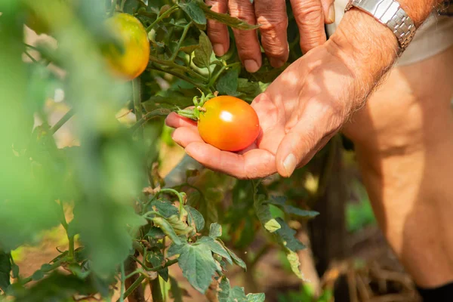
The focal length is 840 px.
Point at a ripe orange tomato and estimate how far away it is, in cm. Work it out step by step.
Position in the image: (130, 45)
Opposite edges: (124, 13), (130, 79)
Span in the image = sqrt((130 - 124)**2 + (79 - 13)**2) = 66 px
Real span ~ 5.6 cm
Distance from the camera = focal length * real span / span in the image = 840 * 5.6 / 66 = 71.3 cm
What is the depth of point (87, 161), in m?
0.438
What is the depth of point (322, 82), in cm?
88.6
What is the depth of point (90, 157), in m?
0.438
